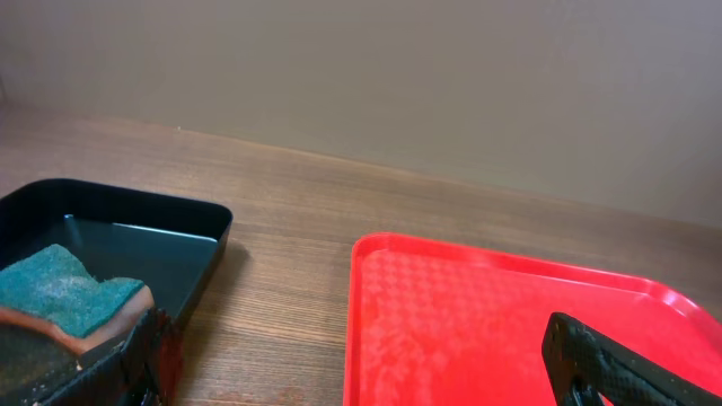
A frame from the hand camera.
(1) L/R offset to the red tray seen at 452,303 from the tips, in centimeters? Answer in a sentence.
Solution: The lateral shift required before the jaws line up with the red tray seen at 452,303 is 9.0 centimeters right.
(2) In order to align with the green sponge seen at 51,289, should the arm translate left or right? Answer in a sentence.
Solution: The green sponge seen at 51,289 is positioned to the gripper's left.
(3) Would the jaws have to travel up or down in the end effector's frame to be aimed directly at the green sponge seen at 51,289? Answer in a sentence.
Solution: In the gripper's frame, the vertical direction toward the green sponge seen at 51,289 is down.
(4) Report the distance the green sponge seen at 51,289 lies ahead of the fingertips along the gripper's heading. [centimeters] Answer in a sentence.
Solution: Along the gripper's pointing direction, the green sponge seen at 51,289 lies ahead of the fingertips by 12.4 centimeters.
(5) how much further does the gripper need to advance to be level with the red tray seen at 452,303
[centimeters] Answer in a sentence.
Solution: Moving straight along its axis, the tool tip reaches the level of the red tray seen at 452,303 after 21.1 centimeters.
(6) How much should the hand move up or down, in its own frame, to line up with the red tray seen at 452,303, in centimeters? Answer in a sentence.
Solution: The TCP, moving up or down in the gripper's frame to center on the red tray seen at 452,303, needs to go 17.5 centimeters down.
